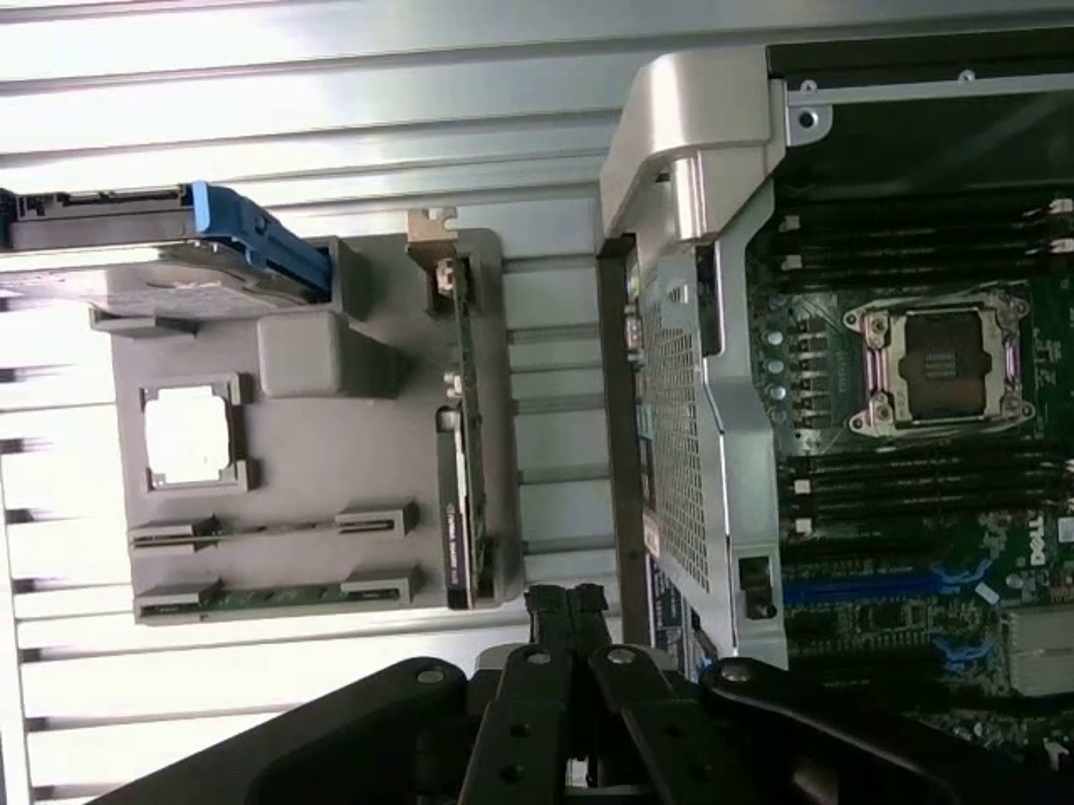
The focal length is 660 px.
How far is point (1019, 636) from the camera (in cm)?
35.4
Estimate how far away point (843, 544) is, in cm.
35.6
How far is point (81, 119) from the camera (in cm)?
36.7
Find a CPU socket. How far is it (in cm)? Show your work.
Location: (942, 356)
Edge pixels: (864, 370), (1018, 361)
Apparent size = sqrt((1018 - 864)^2 + (370 - 361)^2) = 154 px
Physical size ≈ 8.4 cm
Distance = focal length * physical size / apparent size = 660 * 8.4 / 154 = 36.0 cm
